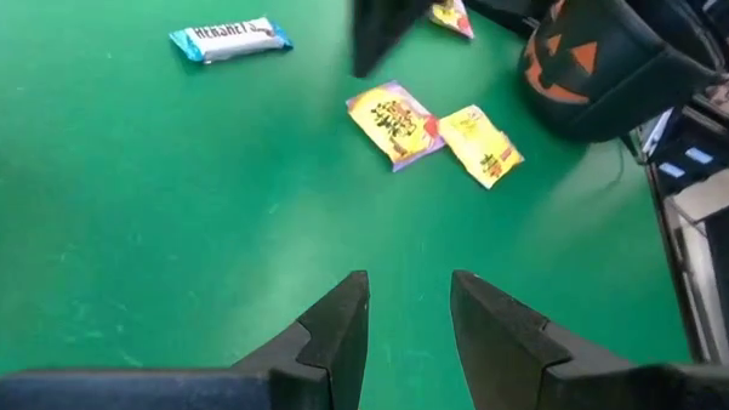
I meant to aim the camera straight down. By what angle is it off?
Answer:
Approx. 35°
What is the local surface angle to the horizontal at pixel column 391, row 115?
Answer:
Approx. 1°
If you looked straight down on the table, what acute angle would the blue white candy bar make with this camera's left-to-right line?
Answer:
Approx. 35°
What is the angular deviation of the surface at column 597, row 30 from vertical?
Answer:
Approx. 9°
